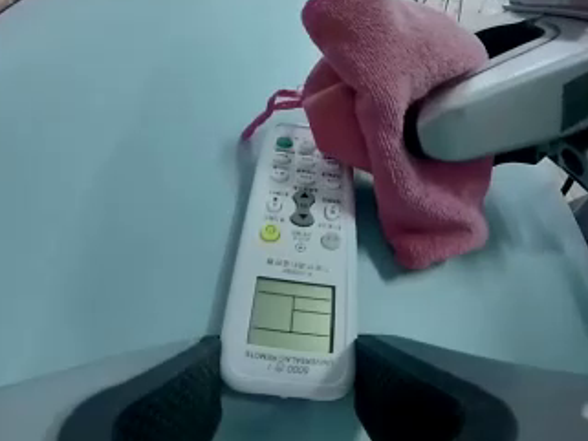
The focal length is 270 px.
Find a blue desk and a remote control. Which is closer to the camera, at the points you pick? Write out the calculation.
Blue desk: pixel (63, 165), depth ≈ 14.3 cm
Remote control: pixel (297, 257), depth ≈ 12.0 cm
Comparison: 12.0 < 14.3
Answer: remote control
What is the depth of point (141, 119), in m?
0.171
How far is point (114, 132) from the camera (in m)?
0.162
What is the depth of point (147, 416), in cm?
5.2
